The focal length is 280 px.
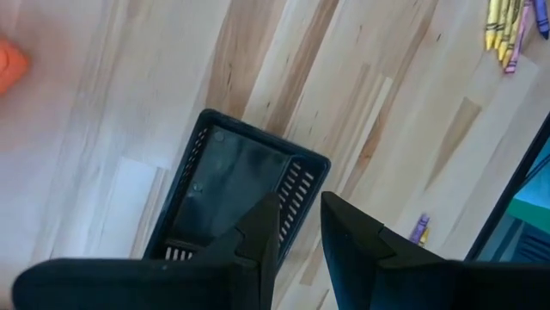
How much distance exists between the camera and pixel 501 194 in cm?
36.6

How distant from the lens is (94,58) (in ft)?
0.709

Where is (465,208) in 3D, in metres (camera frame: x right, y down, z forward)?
(0.245, 0.067, 0.358)

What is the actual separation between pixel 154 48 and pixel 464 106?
32.7 centimetres

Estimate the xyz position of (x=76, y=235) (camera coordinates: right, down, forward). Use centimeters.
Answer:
(-18.0, 7.0, 24.9)

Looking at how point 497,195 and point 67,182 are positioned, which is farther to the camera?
point 497,195

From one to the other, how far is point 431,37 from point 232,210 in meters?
0.268

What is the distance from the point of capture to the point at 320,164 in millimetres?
232

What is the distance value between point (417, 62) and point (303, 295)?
29.0 cm

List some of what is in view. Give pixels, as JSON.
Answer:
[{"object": "black mesh basket", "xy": [233, 176]}]

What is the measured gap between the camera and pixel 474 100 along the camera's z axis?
31.5cm

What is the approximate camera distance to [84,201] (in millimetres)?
242

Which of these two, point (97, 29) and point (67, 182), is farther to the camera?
point (67, 182)

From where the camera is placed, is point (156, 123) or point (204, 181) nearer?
point (156, 123)

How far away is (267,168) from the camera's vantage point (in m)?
0.275

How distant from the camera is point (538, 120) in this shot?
0.347 meters

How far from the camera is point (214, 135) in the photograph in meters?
0.254

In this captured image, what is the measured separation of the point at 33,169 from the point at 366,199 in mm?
317
